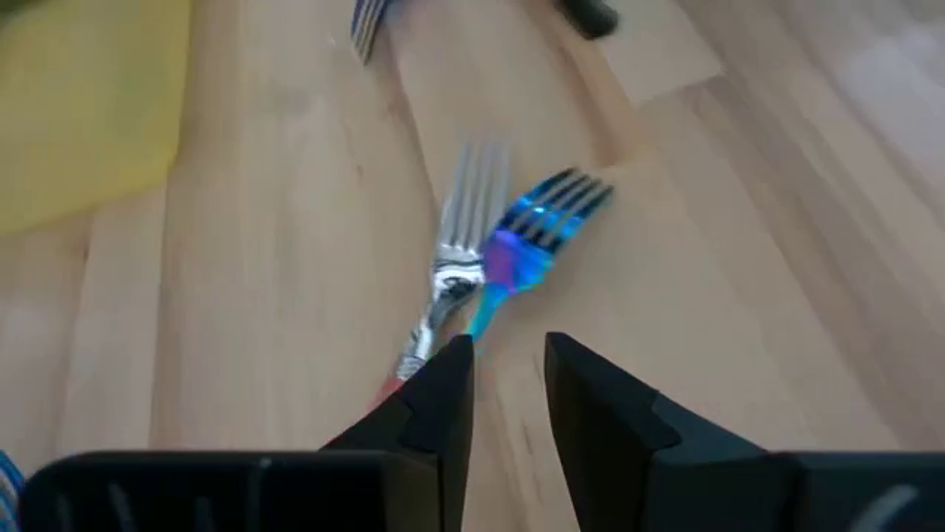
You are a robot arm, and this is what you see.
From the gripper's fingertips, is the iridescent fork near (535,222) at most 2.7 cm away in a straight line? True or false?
false
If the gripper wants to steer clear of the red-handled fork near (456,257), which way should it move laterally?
right
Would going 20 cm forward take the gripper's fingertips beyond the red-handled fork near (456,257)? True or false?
true
